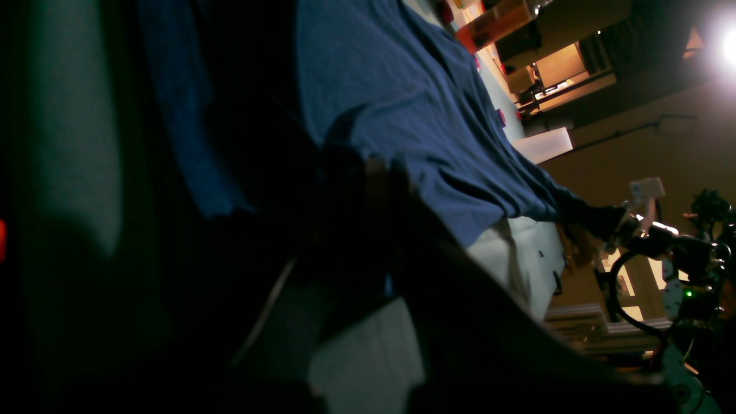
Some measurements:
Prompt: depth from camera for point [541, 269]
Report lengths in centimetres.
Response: 66.0

